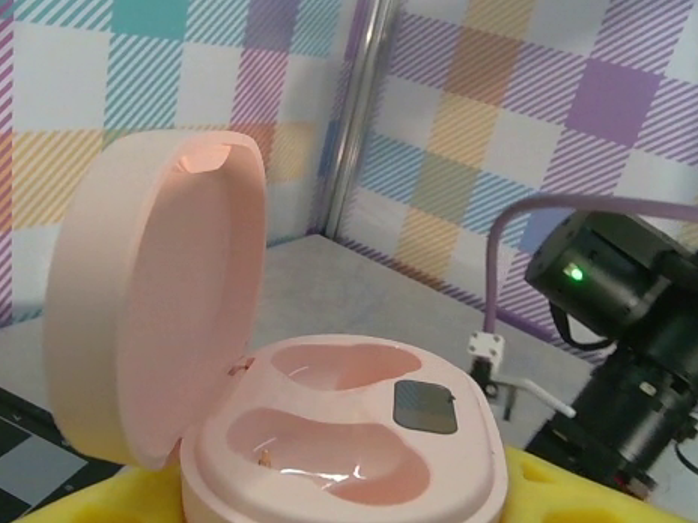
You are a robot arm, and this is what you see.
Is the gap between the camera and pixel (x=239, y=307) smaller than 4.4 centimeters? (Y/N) N
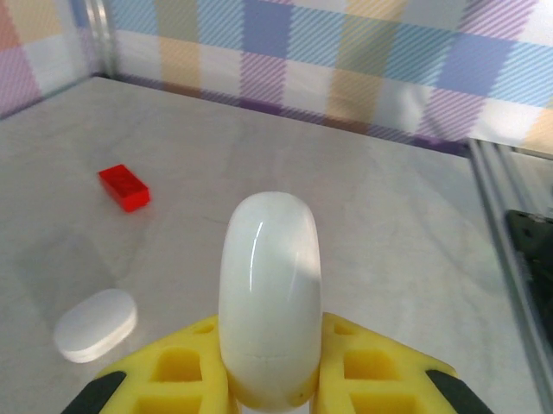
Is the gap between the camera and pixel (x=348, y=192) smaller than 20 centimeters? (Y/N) N
